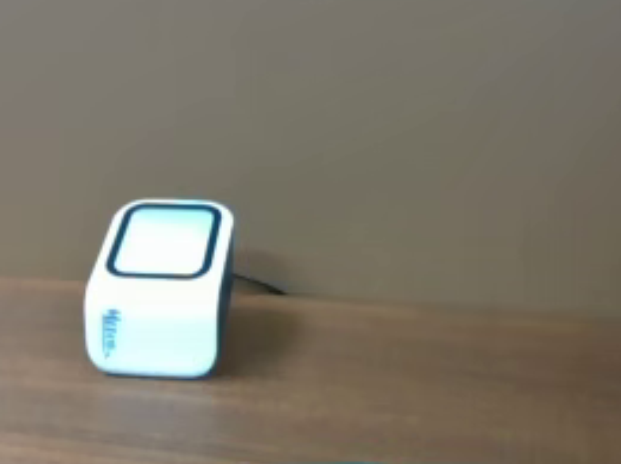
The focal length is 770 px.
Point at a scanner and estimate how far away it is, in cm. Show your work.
Location: (162, 286)
Edge pixels: (86, 289), (229, 289)
Span in the image = 229 - 86 = 143 px
Physical span ≈ 9.4 cm
Distance from the camera = focal length · physical span / span in the image = 770 · 9.4 / 143 = 50.6 cm
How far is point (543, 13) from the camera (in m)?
0.524
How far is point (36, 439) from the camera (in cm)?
45.4
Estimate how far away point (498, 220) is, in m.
0.591
